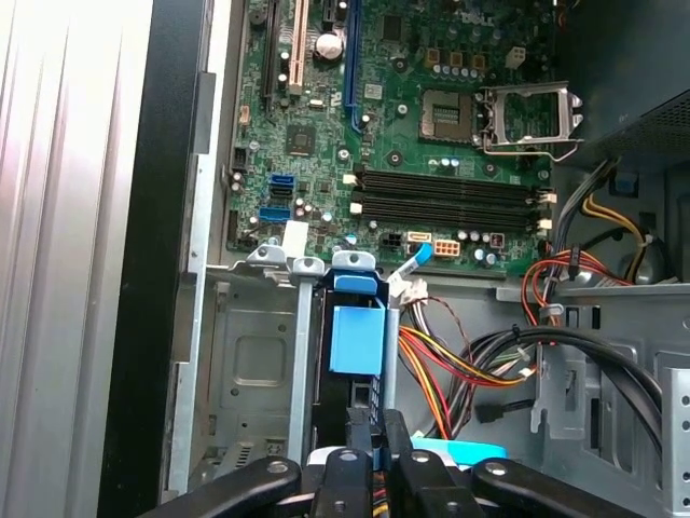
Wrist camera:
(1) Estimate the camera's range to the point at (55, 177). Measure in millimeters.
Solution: Approximately 318 millimeters.
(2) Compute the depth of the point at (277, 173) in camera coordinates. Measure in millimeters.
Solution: Somewhere near 316 millimeters.
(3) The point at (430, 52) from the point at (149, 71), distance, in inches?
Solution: It's about 10 inches.
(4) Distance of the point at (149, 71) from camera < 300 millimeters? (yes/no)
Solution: yes
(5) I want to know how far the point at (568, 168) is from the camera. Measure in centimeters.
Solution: I'd estimate 35 centimeters.
